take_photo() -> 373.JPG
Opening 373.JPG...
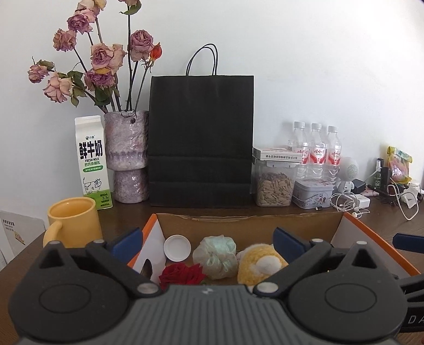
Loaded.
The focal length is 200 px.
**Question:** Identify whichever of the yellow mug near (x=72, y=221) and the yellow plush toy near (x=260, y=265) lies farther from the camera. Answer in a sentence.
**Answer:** For the yellow mug near (x=72, y=221) versus the yellow plush toy near (x=260, y=265), the deeper object is the yellow mug.

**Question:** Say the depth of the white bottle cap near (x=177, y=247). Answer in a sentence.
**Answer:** The white bottle cap near (x=177, y=247) is at a depth of 11.3 inches.

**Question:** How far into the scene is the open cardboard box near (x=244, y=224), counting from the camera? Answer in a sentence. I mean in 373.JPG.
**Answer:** The depth of the open cardboard box near (x=244, y=224) is 11.9 inches.

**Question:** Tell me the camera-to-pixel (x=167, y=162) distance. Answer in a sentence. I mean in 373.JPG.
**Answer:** Pixel (x=167, y=162) is at a depth of 19.2 inches.

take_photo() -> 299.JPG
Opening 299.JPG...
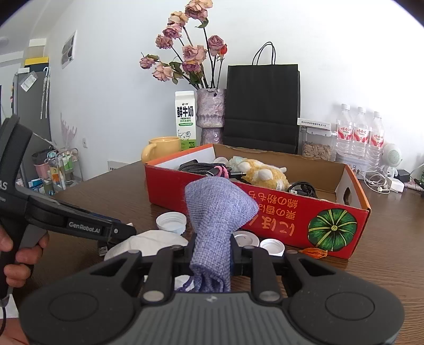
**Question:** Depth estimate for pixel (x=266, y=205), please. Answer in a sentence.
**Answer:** Pixel (x=266, y=205) has a depth from the camera of 8.8 inches.

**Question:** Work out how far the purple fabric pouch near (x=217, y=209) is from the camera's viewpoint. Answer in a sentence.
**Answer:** The estimated depth of the purple fabric pouch near (x=217, y=209) from the camera is 5.1 inches.

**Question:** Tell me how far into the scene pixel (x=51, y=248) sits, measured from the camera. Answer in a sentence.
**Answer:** Relative to the camera, pixel (x=51, y=248) sits at a depth of 8.0 inches.

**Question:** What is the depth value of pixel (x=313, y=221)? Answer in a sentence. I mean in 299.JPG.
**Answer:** Pixel (x=313, y=221) is at a depth of 7.9 inches.

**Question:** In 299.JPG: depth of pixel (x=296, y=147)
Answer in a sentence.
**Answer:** From the lens, pixel (x=296, y=147) is about 22.8 inches away.

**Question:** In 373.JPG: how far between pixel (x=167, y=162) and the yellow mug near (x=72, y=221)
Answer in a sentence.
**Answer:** The actual distance between pixel (x=167, y=162) and the yellow mug near (x=72, y=221) is close to 10.8 inches.

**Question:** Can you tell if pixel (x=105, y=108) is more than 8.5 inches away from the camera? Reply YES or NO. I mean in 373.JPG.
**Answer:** YES

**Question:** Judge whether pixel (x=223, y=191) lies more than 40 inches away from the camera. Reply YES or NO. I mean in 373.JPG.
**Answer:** NO

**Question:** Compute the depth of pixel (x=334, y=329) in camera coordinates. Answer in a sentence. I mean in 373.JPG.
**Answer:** The depth of pixel (x=334, y=329) is 1.3 inches.

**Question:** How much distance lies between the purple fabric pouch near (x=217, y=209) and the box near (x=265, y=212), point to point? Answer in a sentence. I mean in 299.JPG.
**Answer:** distance from the purple fabric pouch near (x=217, y=209) to the box near (x=265, y=212) is roughly 4.5 inches

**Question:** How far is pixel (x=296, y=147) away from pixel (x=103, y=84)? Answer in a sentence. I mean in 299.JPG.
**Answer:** Between pixel (x=296, y=147) and pixel (x=103, y=84), the distance is 51.1 inches.

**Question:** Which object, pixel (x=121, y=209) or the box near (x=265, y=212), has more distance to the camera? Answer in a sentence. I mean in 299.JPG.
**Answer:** Checking pixel (x=121, y=209) against the box near (x=265, y=212), the farther from the camera turns out to be pixel (x=121, y=209).

